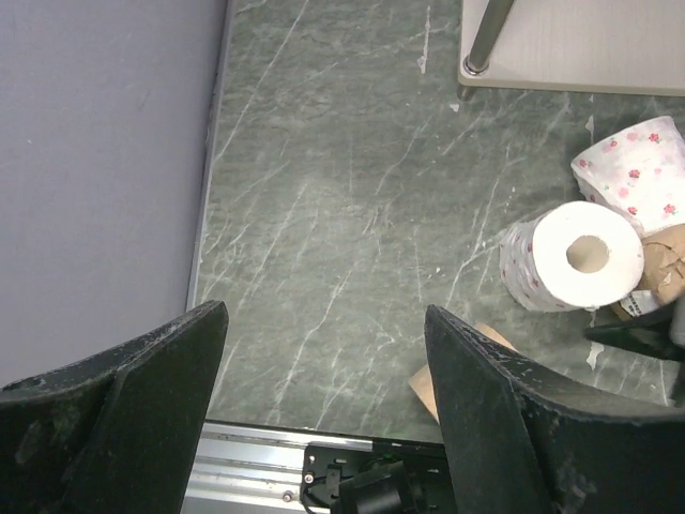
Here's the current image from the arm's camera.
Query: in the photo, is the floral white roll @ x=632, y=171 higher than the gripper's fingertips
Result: yes
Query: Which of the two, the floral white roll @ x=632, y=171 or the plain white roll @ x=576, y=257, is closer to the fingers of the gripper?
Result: the plain white roll
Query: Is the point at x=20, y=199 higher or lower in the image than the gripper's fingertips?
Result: higher
